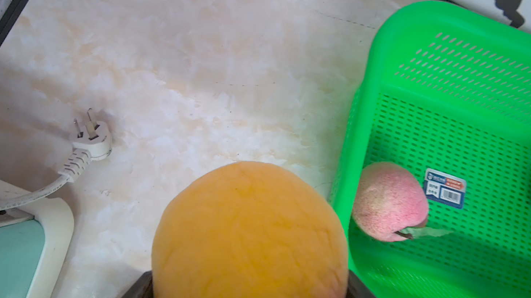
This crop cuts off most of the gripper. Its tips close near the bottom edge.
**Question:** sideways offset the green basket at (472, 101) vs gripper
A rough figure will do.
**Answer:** It's 277 millimetres to the right.

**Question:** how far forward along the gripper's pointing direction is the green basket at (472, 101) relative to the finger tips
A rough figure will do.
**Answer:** 224 millimetres or so.

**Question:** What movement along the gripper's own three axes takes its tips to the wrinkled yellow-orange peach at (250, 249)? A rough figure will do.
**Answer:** Go 2 millimetres to the right, 31 millimetres up and 11 millimetres back.

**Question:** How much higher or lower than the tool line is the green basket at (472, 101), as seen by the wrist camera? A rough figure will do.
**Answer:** Around 3 millimetres up, I think.

